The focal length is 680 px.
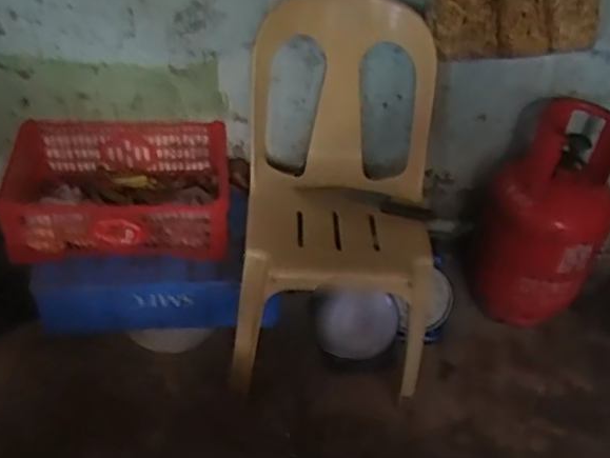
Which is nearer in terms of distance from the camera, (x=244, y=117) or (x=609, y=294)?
(x=244, y=117)

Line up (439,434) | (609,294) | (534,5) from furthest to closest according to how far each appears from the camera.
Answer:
(609,294) > (439,434) > (534,5)

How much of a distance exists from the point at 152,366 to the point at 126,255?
335 millimetres

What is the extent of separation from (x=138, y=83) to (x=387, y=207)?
61.2 cm

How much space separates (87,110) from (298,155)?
0.483 m

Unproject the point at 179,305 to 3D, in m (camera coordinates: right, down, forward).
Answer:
(-0.260, 0.163, 1.427)

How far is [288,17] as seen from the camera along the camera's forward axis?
1.460 meters

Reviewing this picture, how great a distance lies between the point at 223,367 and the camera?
1.633 metres

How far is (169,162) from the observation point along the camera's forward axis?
65.48 inches

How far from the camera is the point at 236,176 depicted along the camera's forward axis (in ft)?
5.328

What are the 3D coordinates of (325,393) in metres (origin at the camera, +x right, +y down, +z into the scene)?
(0.047, 0.379, 1.546)

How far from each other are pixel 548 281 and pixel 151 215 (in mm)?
922

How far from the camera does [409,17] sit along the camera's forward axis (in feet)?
4.674

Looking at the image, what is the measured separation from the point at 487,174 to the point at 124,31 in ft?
2.978

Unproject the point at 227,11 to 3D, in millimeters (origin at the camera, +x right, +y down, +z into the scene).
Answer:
(-162, -454, 1480)

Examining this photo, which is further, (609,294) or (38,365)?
(609,294)

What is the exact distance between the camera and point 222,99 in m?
1.580

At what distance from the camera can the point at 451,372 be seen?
163.9cm

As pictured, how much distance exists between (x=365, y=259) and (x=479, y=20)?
1.684 ft

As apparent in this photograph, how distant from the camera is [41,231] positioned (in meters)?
1.395

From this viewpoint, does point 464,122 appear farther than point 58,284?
Yes

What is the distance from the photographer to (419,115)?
1611mm

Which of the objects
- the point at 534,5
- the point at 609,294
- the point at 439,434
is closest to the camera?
the point at 534,5
